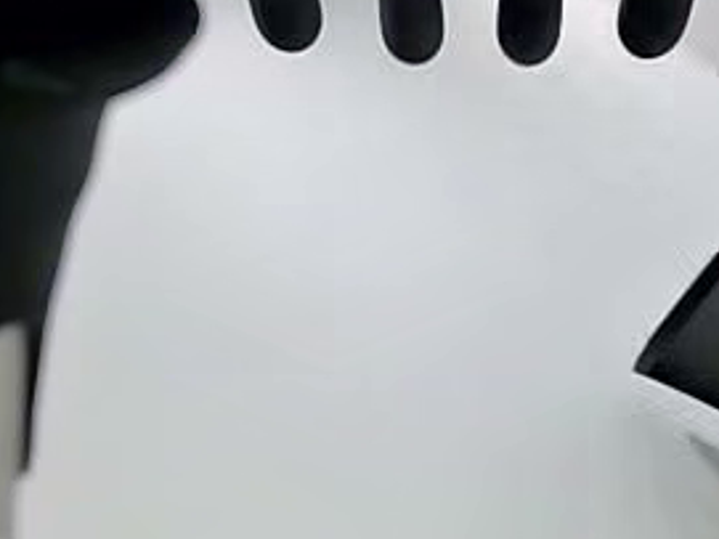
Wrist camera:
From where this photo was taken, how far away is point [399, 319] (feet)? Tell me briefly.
Looks like 4.1 ft.
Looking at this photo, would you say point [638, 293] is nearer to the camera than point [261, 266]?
No.
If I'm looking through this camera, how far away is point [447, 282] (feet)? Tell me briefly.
The depth is 4.4 ft.
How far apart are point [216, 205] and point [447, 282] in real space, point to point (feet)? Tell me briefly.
Around 1.2 ft, point to point.
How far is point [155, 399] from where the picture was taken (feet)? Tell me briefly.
3.5 ft, roughly.
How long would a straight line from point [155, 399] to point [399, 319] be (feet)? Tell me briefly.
It comes to 1.2 ft.
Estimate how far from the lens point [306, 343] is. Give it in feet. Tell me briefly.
Approximately 3.9 ft.
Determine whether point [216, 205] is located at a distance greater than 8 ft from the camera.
No.
